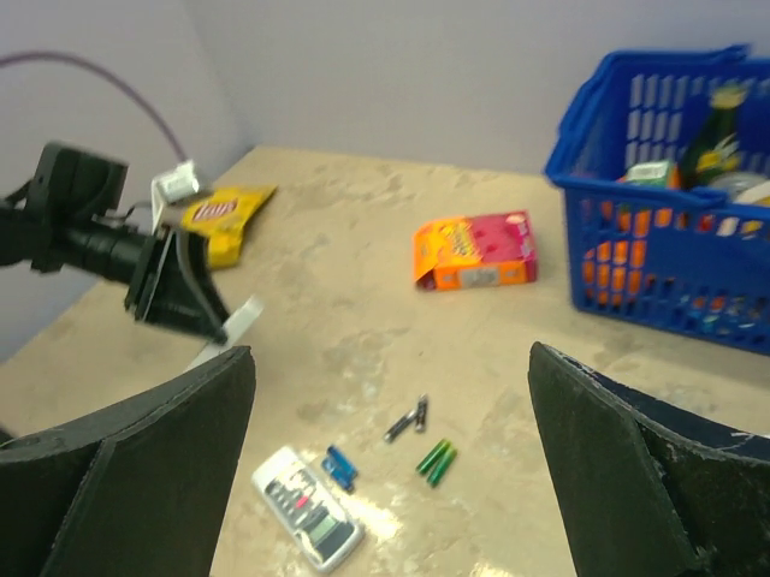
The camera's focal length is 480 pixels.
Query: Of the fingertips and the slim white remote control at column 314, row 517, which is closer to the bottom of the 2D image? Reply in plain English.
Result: The slim white remote control at column 314, row 517 is closer to the bottom edge than the fingertips.
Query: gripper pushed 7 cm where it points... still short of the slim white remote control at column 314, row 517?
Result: no
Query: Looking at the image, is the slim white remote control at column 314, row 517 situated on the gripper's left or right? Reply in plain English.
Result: From the hand's current position, the slim white remote control at column 314, row 517 is to the left.
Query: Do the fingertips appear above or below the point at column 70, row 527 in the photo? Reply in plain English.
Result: The fingertips appear above the point at column 70, row 527 in the photo.
